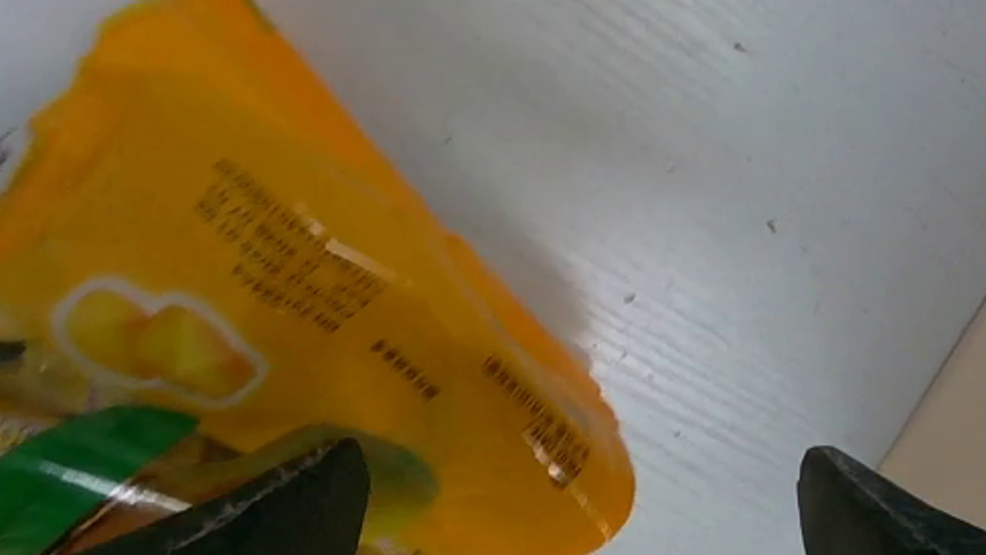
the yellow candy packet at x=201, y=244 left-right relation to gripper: left
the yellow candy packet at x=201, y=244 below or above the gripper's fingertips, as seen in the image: above
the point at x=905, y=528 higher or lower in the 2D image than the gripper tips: lower
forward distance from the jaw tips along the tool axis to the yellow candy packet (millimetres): 21
